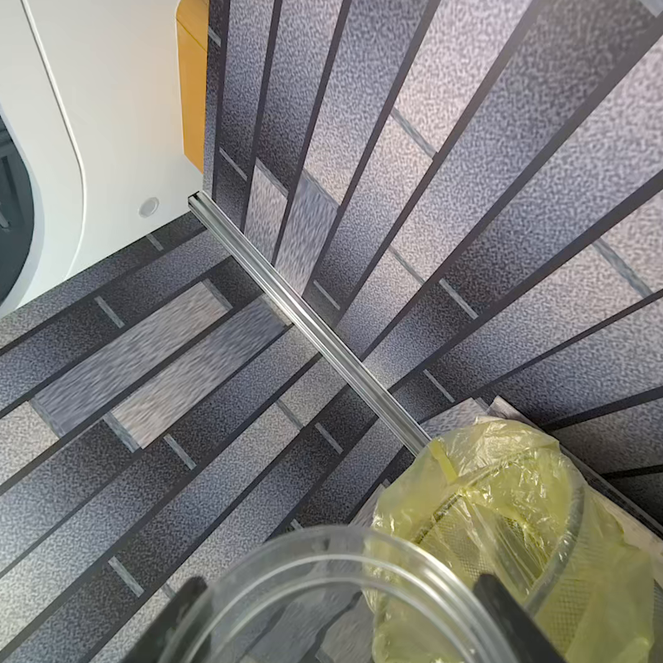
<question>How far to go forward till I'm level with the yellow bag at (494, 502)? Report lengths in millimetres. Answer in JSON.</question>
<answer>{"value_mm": 294}</answer>
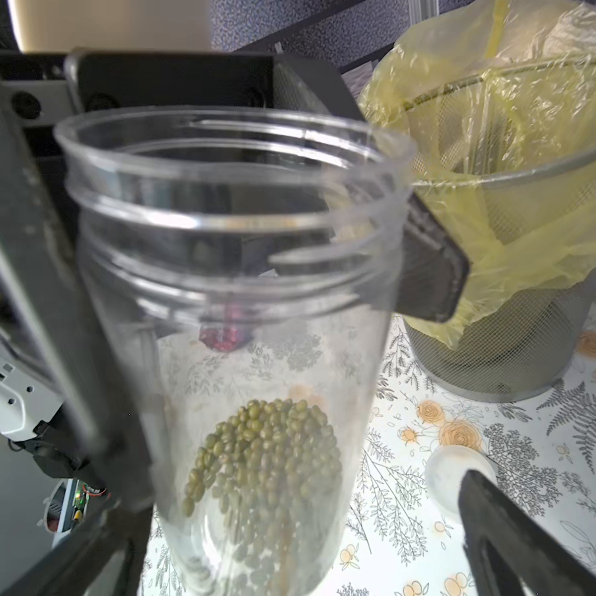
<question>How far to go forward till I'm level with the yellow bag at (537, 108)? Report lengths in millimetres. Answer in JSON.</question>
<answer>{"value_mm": 326}</answer>
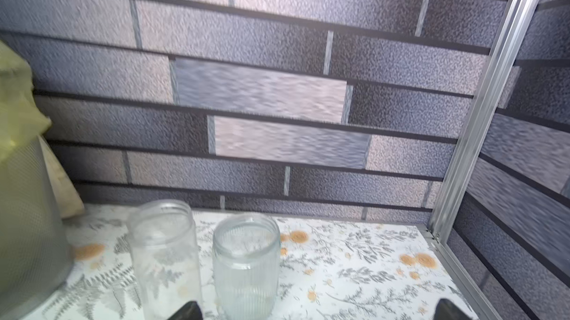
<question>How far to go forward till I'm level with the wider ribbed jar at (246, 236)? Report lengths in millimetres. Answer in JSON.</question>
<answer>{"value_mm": 174}</answer>
